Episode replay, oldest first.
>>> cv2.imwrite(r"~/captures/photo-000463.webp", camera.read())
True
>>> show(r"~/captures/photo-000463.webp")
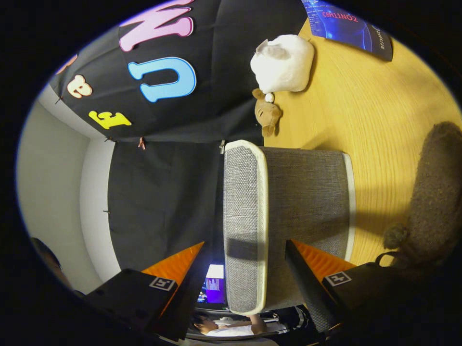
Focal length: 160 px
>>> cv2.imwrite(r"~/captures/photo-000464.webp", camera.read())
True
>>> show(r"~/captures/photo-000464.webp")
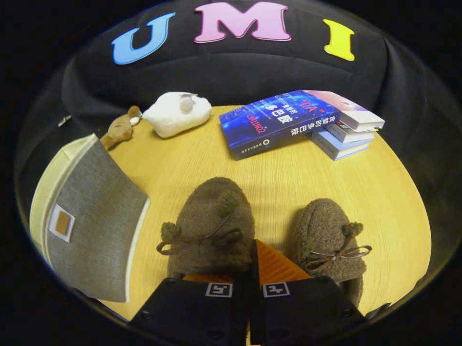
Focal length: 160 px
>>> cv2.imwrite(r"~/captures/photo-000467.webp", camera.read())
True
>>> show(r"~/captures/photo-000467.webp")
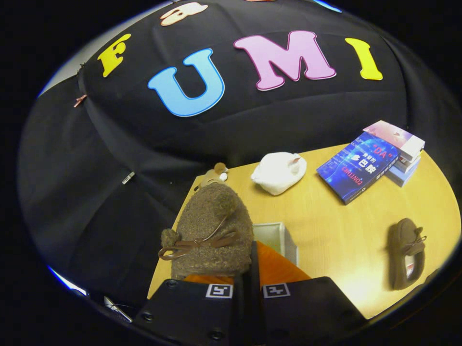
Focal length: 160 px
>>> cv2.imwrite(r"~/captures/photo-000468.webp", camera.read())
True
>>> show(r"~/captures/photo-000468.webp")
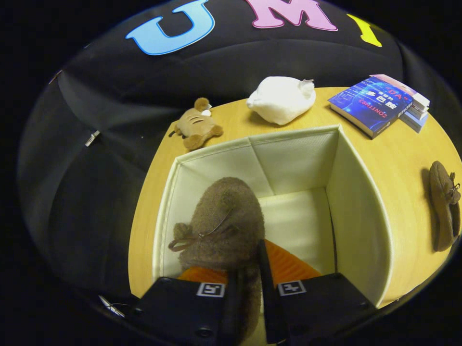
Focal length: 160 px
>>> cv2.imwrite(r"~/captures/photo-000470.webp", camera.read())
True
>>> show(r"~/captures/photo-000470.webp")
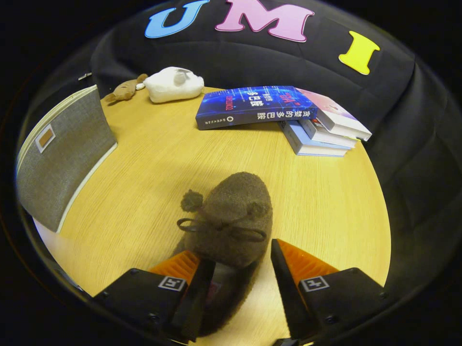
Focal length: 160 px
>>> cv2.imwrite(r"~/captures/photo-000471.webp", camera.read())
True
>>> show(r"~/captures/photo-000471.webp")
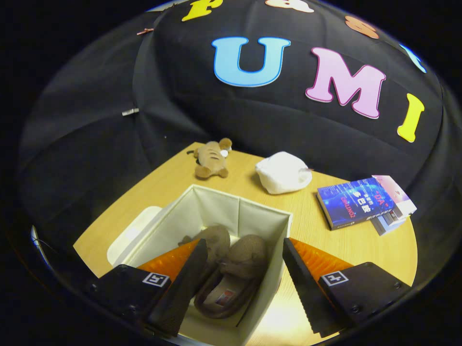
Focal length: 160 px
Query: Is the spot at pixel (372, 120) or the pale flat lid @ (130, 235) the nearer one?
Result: The nearer one is the pale flat lid @ (130, 235).
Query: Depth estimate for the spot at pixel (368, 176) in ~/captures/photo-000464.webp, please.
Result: Roughly 0.245 m from the viewpoint.
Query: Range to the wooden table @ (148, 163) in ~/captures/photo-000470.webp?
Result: 0.265 m from the camera.
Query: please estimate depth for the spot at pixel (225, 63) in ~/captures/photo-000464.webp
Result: Estimated at 0.451 m.
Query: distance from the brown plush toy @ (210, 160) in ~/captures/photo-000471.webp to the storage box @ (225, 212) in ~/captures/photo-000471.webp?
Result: Estimated: 0.308 m.
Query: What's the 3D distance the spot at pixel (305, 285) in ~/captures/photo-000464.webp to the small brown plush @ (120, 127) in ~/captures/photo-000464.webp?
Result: Roughly 0.633 m in a straight line.
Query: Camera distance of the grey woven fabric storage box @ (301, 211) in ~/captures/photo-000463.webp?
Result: Close to 0.164 m.
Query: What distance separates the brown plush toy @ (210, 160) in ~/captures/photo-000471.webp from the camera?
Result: About 0.554 m.
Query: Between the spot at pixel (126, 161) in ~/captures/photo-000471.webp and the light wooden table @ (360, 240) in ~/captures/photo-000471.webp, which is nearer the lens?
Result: That's the light wooden table @ (360, 240) in ~/captures/photo-000471.webp.
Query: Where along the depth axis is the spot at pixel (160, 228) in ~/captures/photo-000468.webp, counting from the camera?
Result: About 0.132 m.
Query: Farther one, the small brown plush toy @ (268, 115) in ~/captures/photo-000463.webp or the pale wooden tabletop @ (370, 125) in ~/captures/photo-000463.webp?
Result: That would be the small brown plush toy.
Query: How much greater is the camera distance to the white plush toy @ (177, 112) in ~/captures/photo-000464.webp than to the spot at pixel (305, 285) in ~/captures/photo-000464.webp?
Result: The white plush toy @ (177, 112) in ~/captures/photo-000464.webp is farther by 0.304 m.
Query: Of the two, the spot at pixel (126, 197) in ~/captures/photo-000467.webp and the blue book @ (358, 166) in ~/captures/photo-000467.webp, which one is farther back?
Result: The spot at pixel (126, 197) in ~/captures/photo-000467.webp is further away.
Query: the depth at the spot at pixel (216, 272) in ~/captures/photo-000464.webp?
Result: Roughly 0.086 m from the viewpoint.
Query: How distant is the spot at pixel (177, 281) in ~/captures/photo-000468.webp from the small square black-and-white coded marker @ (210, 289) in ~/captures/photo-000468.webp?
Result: Best guess: 0.020 m.
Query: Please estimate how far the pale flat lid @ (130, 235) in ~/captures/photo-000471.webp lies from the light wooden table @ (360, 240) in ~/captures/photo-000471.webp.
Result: Straight line: 0.658 m.
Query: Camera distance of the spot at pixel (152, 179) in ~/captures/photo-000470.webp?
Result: It's about 0.243 m away.
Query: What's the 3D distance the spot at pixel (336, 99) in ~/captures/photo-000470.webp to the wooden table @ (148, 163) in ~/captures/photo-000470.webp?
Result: Straight line: 0.735 m.
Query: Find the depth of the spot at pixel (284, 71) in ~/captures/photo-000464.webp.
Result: 0.462 m from the camera.
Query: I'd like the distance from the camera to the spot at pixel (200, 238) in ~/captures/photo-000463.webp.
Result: 1.065 m.
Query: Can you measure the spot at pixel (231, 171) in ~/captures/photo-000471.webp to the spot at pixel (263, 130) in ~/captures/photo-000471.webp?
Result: It comes to 0.260 m.
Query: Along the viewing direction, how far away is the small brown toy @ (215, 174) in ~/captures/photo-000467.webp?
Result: 0.674 m.
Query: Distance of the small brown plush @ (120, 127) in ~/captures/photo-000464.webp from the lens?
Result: It's about 0.439 m away.
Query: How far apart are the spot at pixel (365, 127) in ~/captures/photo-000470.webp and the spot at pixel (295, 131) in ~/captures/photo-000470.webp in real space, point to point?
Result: About 0.204 m.
